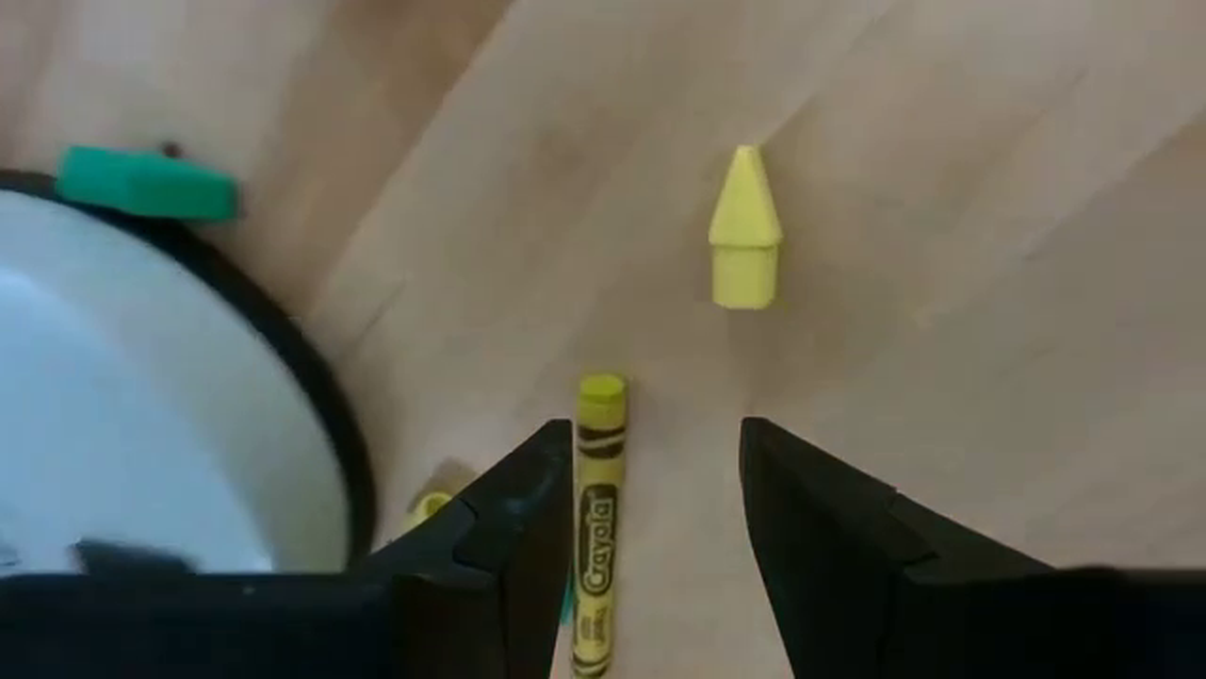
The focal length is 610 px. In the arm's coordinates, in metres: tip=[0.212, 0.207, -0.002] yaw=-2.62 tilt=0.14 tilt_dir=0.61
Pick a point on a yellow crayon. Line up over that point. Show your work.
Yellow crayon: at (598, 534)
Going straight down, the gripper lands at: (664, 440)
Offset right in the picture ≈ -0.011 m
Offset up in the picture ≈ -0.020 m
Picture right, in the arm's axes = (cos(yaw), sin(yaw)) = (cos(-2.62), sin(-2.62)) = (-0.867, -0.498)
Picture up, in the arm's axes = (-sin(yaw), cos(yaw)) = (0.498, -0.867)
Move = offset right × picture right + offset up × picture up = -0.011 × (-0.867, -0.498) + (-0.020) × (0.498, -0.867) = (0.000, 0.023) m
Target = tip + move = (0.212, 0.207) + (0.000, 0.023) = (0.212, 0.230) m
Distance to move = √(0.000² + 0.023²) = 0.023 m
Already lined up (within 0.02 m)? 0.023 ≥ 0.02, so no
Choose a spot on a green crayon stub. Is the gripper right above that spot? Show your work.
Green crayon stub: at (144, 187)
Going straight down, the gripper lands at: (664, 440)
Offset right in the picture ≈ -0.082 m
Offset up in the picture ≈ 0.047 m
Picture right, in the arm's axes = (cos(yaw), sin(yaw)) = (cos(-2.62), sin(-2.62)) = (-0.867, -0.498)
Picture up, in the arm's axes = (-sin(yaw), cos(yaw)) = (0.498, -0.867)
Move = offset right × picture right + offset up × picture up = -0.082 × (-0.867, -0.498) + 0.047 × (0.498, -0.867) = (0.095, 0.000) m
Target = tip + move = (0.212, 0.207) + (0.095, 0.000) = (0.307, 0.207) m
Distance to move = √(0.095² + 0.000²) = 0.095 m
Lined up (within 0.02 m)? 0.095 ≥ 0.02, so no
